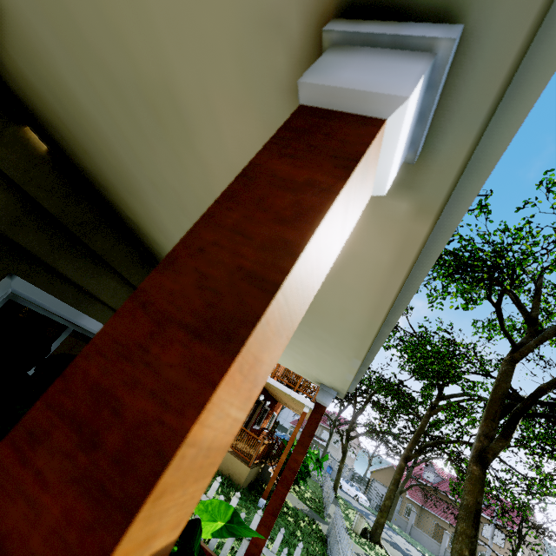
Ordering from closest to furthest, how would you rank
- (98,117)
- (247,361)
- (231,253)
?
(247,361), (231,253), (98,117)

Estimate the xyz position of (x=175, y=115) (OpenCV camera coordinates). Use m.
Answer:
(-0.32, -0.50, 0.86)

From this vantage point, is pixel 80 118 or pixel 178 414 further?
pixel 80 118

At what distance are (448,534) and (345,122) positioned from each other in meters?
43.1

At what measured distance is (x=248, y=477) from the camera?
10.2 m

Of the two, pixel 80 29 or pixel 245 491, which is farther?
pixel 245 491

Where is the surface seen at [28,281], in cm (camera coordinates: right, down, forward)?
(-154, 2, 172)

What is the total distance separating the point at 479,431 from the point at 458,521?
2.44 meters

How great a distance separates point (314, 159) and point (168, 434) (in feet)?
1.05

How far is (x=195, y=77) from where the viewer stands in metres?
0.71

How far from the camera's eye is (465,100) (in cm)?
47

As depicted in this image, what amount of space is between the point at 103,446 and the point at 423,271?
1062 millimetres

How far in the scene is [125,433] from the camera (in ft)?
0.68

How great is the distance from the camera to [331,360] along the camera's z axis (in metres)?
2.18

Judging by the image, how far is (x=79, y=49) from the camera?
2.79 feet

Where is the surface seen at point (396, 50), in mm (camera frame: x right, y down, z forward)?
(179, -343, 420)

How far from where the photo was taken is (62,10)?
0.76 m

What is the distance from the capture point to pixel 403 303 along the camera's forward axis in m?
1.25

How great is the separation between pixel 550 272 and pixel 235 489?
11698mm

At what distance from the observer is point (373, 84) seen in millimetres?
379

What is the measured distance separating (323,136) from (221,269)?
23 cm

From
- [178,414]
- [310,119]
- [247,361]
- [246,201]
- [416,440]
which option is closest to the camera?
[178,414]

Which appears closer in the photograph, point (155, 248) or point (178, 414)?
point (178, 414)
